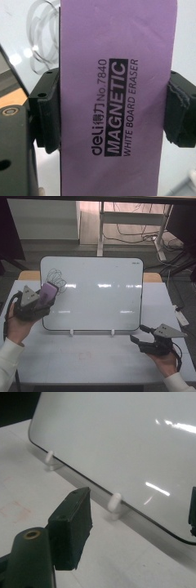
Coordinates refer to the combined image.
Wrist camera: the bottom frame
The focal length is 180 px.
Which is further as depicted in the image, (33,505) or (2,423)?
(2,423)

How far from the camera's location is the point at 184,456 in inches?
6.40

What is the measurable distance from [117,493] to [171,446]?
0.081m

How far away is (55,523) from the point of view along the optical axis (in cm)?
7.3

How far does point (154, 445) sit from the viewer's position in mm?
186

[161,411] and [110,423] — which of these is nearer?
[161,411]

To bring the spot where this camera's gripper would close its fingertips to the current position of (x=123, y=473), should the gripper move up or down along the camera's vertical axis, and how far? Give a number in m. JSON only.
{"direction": "up", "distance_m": 0.026}

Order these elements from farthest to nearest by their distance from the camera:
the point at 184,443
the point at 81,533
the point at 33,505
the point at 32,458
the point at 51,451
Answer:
the point at 32,458, the point at 51,451, the point at 33,505, the point at 184,443, the point at 81,533

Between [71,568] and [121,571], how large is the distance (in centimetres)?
11.3

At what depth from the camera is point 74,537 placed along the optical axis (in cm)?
7.6

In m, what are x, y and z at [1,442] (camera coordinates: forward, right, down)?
(0.465, -0.228, -0.115)

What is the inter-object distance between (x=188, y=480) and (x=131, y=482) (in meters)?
0.063

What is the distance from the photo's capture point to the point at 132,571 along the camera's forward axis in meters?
0.171

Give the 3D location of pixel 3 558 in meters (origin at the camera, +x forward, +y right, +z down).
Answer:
(0.068, -0.033, 0.024)

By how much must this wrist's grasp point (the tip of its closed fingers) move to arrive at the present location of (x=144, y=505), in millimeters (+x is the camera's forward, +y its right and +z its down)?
(76, 25, 10)

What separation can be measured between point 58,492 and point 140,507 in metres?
0.144

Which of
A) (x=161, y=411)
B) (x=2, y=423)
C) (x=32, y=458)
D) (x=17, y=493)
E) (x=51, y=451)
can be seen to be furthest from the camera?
(x=2, y=423)

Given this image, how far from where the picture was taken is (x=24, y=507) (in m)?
0.269

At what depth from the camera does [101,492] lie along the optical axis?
0.268 meters

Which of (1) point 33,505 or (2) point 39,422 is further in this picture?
(2) point 39,422

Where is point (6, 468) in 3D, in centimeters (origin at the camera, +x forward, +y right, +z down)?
(36.3, -17.0, -4.1)

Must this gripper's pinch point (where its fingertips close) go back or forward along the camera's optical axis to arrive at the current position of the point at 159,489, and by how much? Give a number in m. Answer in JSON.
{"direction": "forward", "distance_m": 0.067}

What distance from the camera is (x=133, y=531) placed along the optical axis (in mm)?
206

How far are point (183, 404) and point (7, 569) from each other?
0.193 meters

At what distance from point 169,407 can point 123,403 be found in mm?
65

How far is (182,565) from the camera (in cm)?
16.5

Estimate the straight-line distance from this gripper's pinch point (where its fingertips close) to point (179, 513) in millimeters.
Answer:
74
